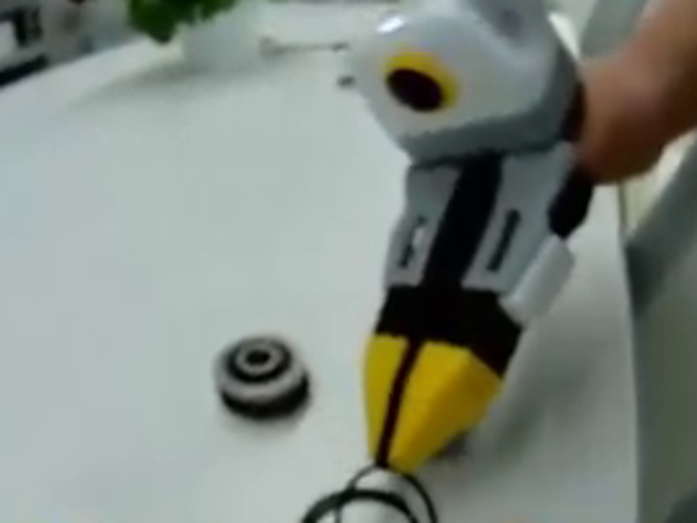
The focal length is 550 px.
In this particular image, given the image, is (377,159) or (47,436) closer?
(47,436)

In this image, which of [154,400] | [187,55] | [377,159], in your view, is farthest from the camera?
[187,55]

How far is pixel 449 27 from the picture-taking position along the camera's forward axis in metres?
0.174

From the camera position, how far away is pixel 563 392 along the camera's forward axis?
9.73 inches

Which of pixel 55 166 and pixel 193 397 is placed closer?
pixel 193 397

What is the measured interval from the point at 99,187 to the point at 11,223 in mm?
91

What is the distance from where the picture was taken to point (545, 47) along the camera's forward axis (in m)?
0.183

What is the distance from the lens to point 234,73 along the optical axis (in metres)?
0.863

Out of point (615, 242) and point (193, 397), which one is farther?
point (615, 242)

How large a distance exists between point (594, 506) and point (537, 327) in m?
0.116

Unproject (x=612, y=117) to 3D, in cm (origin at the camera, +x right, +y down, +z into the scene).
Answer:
(11.7, -6.3, 21.7)

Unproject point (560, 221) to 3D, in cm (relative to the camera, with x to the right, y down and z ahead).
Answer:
(7.6, -1.5, 18.6)

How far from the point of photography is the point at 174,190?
1.494 ft

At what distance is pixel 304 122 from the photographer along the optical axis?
603 millimetres

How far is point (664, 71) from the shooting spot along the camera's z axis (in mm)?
226

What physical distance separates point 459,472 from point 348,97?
0.565 m

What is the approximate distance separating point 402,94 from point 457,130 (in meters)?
0.026

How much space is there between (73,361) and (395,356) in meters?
0.180

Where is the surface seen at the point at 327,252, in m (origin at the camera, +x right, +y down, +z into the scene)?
(-0.013, -0.006, 0.361)

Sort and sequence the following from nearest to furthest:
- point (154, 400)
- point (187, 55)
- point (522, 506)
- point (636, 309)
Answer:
point (522, 506) < point (154, 400) < point (636, 309) < point (187, 55)

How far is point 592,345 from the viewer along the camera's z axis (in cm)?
27.5

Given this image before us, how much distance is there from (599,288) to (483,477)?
0.167 metres

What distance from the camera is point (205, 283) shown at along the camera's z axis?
331 millimetres
